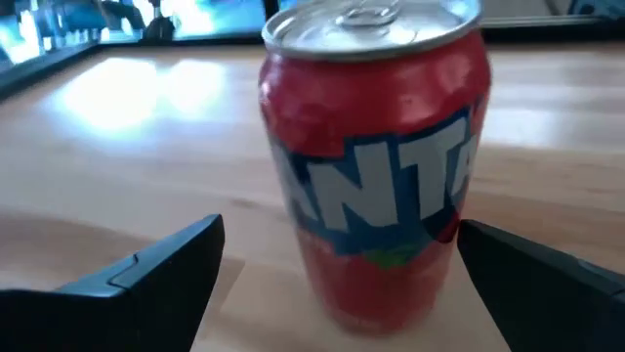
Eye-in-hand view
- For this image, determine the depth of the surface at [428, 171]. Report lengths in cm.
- 8 centimetres
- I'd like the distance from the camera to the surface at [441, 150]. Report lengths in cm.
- 8 centimetres
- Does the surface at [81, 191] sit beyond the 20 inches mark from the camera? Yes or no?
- no
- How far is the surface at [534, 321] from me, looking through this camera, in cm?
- 8 centimetres
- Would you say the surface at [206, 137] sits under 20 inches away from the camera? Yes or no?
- yes
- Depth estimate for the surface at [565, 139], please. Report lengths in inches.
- 9 inches
